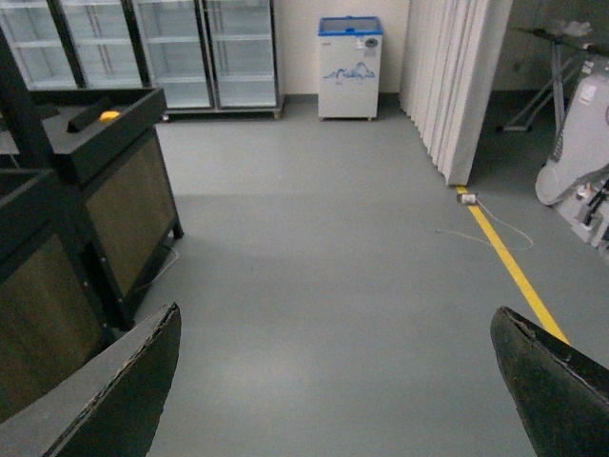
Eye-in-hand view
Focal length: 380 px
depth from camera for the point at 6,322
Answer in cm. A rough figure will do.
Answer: 81 cm
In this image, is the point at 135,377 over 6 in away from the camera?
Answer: no
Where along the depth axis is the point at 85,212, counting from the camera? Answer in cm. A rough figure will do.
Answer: 107 cm
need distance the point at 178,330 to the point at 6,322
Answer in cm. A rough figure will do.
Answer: 95 cm
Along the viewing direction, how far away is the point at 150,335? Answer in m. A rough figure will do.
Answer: 0.08 m
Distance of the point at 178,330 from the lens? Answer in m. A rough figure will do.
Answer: 0.10 m
